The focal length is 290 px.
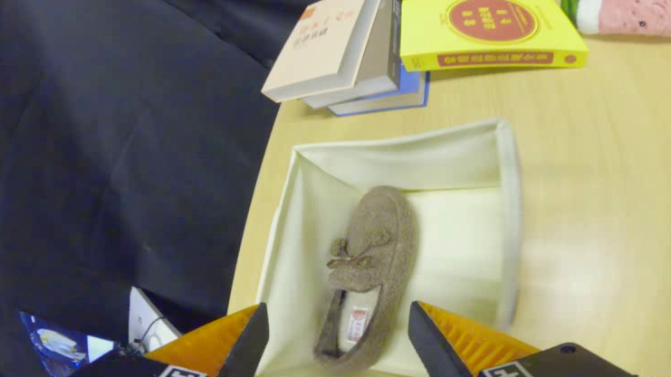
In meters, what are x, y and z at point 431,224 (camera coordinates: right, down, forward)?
(0.110, 0.048, 0.322)

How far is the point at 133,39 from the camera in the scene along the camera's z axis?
0.620m

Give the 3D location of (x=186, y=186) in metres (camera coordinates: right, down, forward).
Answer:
(-0.497, -0.003, 0.888)

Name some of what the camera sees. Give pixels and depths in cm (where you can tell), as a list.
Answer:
- yellow book (491, 29): 29.8 cm
- wooden table (618, 146)
- open storage box (509, 210): 14.5 cm
- watermelon toy (627, 2)

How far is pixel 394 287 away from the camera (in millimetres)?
277

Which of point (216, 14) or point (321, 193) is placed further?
point (216, 14)

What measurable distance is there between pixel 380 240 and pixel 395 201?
0.162 ft

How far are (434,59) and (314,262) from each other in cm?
32.8

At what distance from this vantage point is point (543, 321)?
0.204 meters

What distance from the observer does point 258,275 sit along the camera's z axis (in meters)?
0.462

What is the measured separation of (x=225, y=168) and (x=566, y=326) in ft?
3.304

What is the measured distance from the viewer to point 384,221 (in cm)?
30.4

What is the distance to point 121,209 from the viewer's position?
75.7 cm

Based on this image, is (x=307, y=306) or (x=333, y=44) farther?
(x=333, y=44)

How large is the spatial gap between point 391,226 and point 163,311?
1048mm

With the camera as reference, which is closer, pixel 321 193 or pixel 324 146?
pixel 324 146

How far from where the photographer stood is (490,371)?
6.5 cm

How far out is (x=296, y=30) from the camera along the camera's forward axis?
490mm
